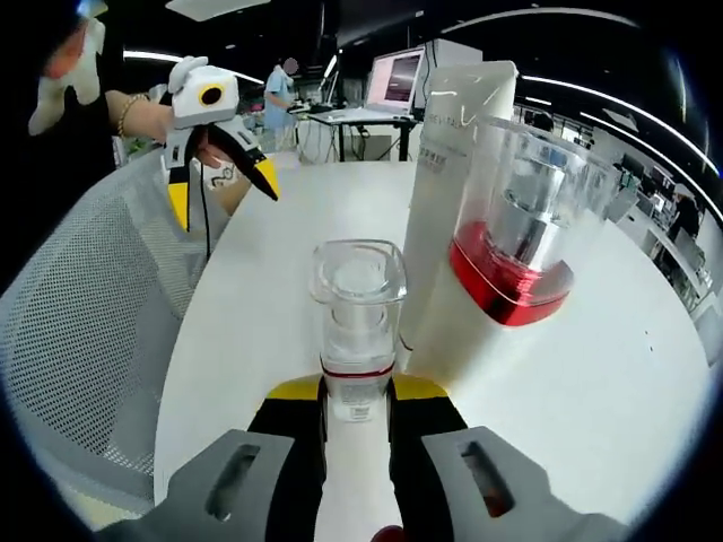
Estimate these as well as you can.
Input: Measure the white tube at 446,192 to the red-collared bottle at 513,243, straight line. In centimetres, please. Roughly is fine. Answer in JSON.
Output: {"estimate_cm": 4}
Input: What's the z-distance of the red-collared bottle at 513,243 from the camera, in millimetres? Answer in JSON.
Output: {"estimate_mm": 52}
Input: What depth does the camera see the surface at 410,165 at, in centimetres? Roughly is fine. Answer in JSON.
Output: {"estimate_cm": 60}
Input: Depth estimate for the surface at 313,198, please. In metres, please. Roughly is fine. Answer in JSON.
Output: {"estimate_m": 0.41}
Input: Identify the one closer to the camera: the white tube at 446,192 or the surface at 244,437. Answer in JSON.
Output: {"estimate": "surface at 244,437"}
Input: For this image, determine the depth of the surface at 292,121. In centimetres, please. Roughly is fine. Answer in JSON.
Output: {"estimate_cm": 170}
